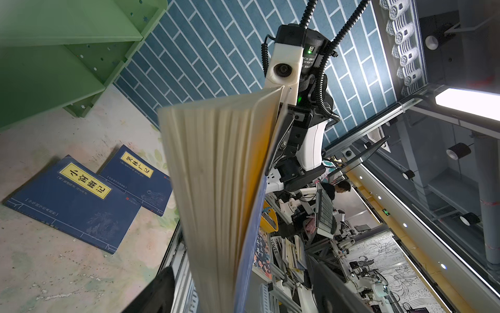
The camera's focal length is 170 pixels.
### Does the book located at (x=127, y=171) measure less than 6 centimetres from side to side?
No

### Determine whether the book located at (x=127, y=171) or the cover located at (x=68, y=198) is closer to the camera. Tell me briefly.
The cover is nearer.

### Taking depth into account, what's the distance between the book located at (x=127, y=171) and the cover located at (x=68, y=198)? Round it. Tell me briefly.
15 centimetres or so.

